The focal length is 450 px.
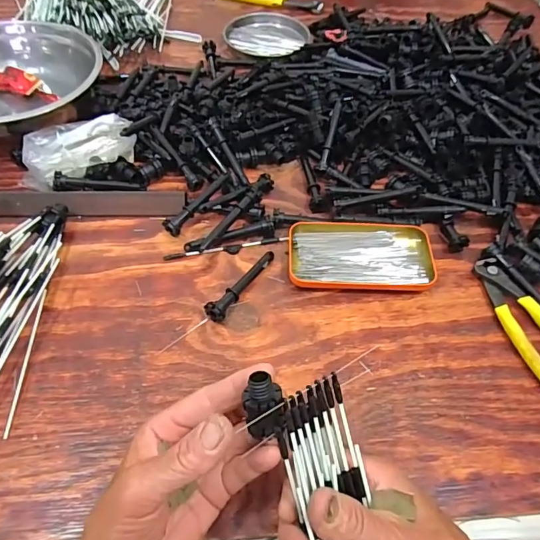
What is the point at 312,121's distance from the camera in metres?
0.543

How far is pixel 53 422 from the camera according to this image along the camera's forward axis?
363 millimetres

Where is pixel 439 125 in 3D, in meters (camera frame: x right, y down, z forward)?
(0.210, -0.179, 0.553)

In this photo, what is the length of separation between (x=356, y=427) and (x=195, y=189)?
1.019 ft

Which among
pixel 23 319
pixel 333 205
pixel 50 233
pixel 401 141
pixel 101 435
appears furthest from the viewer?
pixel 401 141

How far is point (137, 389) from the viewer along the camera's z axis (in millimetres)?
379

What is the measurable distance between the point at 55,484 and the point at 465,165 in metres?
0.523

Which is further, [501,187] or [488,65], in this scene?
[488,65]

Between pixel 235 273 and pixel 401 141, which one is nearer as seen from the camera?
pixel 235 273

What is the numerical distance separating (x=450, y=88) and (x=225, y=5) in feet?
1.538

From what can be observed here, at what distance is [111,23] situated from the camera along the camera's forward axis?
692 millimetres

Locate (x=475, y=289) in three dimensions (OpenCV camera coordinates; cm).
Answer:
(20.9, 2.0, 45.2)

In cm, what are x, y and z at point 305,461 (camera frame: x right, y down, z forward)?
(2.0, 11.2, 26.1)

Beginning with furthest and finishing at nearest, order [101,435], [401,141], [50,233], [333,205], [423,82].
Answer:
1. [423,82]
2. [401,141]
3. [333,205]
4. [50,233]
5. [101,435]

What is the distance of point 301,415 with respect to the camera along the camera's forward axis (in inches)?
10.17

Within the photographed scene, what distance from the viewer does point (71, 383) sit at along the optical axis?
0.381 metres

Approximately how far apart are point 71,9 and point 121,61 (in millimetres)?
117

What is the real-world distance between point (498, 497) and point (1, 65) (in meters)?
0.774

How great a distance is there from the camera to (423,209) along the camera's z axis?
49.7 centimetres

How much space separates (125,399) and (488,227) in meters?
0.421

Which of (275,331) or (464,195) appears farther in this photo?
(464,195)

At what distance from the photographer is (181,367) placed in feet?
1.283

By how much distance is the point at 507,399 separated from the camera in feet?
1.261
